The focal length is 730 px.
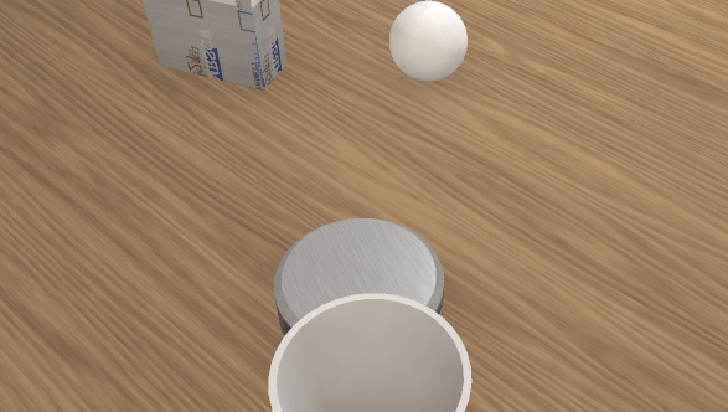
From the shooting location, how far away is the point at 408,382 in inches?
12.69

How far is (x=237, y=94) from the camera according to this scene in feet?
1.748

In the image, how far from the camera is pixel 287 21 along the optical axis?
23.68 inches

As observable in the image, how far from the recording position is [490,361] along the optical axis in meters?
0.367

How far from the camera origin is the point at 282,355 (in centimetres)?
28.1

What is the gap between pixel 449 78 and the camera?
0.541 m

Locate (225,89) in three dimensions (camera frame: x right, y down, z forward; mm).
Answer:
(-100, -84, 537)

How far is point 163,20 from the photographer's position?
52.6cm

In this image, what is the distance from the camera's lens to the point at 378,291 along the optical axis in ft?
1.174

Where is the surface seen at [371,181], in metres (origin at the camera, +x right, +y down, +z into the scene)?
(0.005, -0.015, 0.464)

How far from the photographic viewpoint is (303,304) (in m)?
0.354

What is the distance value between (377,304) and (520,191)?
0.186m

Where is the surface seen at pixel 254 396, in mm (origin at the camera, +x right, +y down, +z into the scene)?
(-52, 92, 360)
